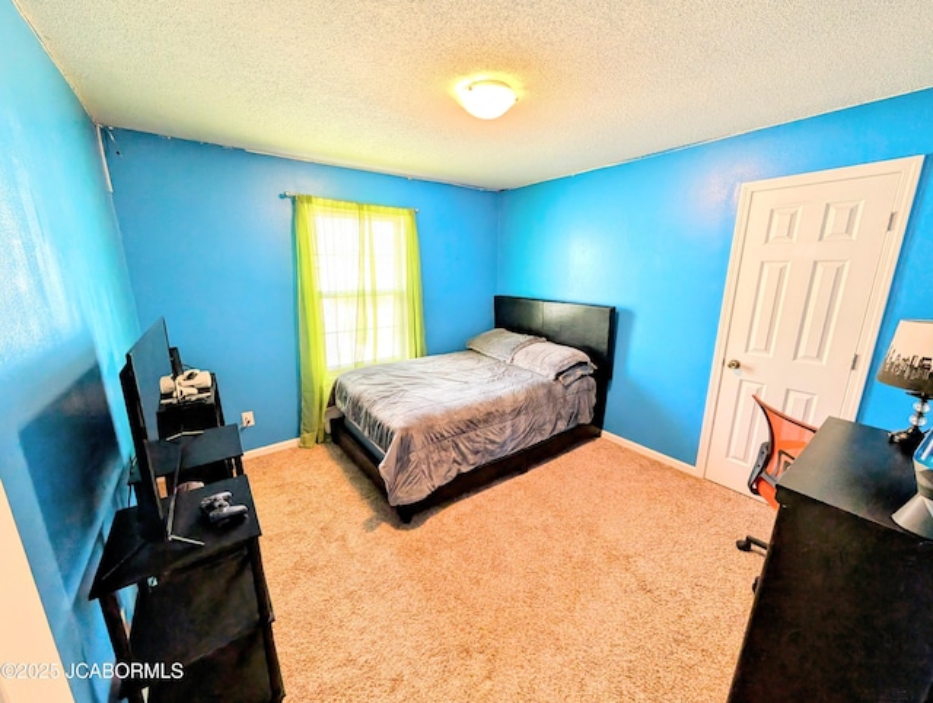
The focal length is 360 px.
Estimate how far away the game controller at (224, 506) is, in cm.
119.7
